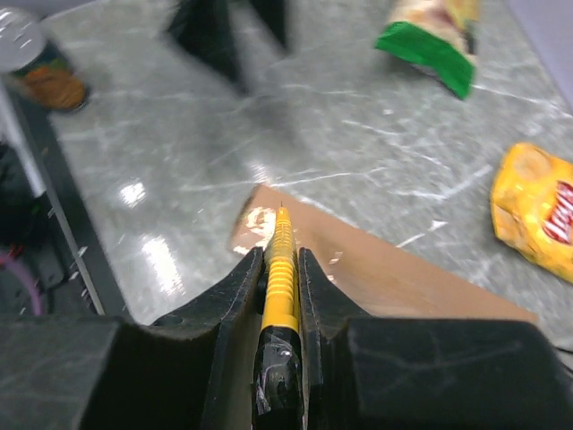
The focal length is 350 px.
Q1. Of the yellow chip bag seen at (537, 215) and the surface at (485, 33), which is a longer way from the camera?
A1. The surface at (485, 33).

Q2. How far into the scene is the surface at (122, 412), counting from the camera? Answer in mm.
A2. Approximately 34 millimetres.

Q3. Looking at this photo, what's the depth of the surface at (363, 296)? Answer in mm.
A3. Approximately 282 millimetres.

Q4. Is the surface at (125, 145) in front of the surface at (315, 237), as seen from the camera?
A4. No.

